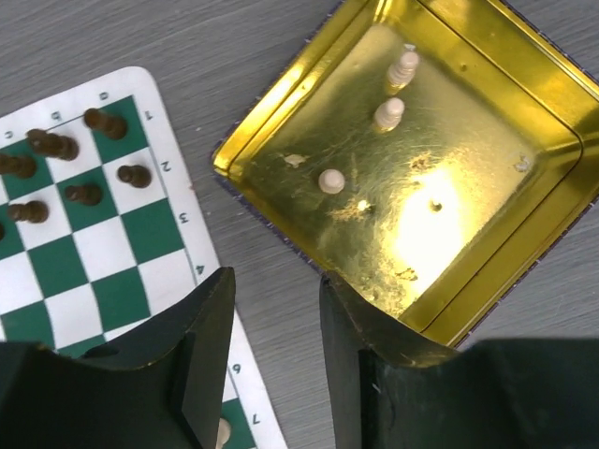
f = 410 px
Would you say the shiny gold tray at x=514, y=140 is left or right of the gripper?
right

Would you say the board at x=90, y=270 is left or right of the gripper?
left

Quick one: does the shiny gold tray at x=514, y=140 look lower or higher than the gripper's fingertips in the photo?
higher

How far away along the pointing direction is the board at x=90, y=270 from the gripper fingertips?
0.078 meters

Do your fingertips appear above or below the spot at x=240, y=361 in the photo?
above

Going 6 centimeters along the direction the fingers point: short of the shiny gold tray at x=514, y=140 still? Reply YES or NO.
YES

